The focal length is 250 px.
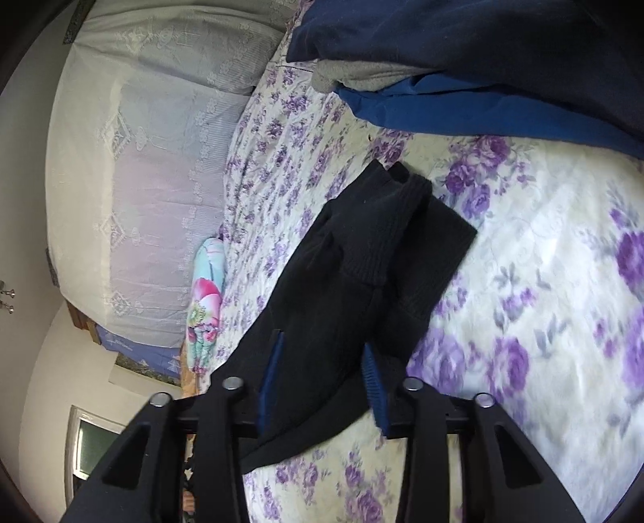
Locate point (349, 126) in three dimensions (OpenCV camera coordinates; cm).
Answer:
(2.9, -17.3, 25.1)

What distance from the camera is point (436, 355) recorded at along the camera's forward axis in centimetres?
9.0

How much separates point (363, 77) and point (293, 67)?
1.657ft

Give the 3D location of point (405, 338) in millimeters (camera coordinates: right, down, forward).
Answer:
(36, 28, 103)

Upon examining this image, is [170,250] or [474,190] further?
[170,250]

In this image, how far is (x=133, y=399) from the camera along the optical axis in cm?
139.1

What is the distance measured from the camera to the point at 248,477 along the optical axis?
244 mm

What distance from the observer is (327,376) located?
0.441 ft

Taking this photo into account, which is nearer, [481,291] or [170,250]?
[481,291]

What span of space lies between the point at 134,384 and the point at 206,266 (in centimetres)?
162.6

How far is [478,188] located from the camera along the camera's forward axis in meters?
0.088

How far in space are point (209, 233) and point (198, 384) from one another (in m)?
0.668

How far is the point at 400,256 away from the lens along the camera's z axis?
0.362 feet

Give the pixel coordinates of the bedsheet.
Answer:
[543, 282]

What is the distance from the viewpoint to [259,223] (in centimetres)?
58.0

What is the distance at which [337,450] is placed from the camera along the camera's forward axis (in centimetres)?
13.1

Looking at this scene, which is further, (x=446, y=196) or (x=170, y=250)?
(x=170, y=250)

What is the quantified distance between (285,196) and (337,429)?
38.3 centimetres
